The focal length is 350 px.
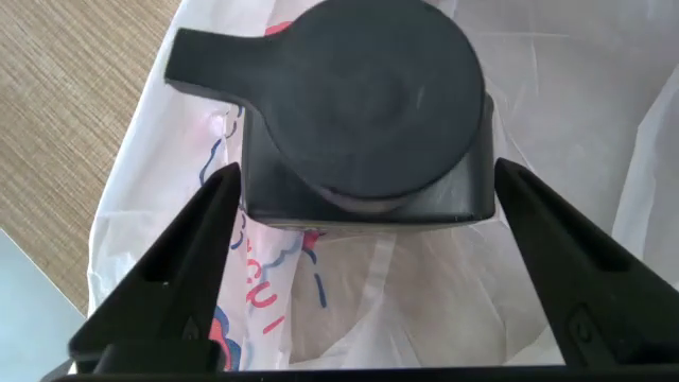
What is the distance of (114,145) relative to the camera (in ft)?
0.653

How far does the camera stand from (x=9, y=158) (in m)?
0.203

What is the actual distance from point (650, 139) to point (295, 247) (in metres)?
0.181

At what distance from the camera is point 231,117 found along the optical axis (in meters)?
0.180

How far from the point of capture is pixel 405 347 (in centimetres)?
17.1

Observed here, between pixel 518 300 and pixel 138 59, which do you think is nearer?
pixel 518 300

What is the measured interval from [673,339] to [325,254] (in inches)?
5.33

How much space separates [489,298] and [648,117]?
0.118m

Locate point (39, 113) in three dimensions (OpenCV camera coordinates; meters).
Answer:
(-0.181, -0.045, 0.205)

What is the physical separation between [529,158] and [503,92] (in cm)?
3.7

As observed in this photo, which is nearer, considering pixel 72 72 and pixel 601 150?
pixel 601 150

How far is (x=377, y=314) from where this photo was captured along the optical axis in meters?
0.175

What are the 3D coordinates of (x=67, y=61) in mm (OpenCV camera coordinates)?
(-166, -78, 208)

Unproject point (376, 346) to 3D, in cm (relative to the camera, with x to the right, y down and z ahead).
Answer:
(1.9, 8.0, 17.3)

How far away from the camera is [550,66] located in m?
0.180

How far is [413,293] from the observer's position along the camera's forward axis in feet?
0.568

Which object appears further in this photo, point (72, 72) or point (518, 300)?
point (72, 72)

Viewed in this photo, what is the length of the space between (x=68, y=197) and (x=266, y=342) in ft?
0.468

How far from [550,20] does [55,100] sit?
287 millimetres

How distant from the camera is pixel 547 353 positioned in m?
0.164

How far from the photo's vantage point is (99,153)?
199mm
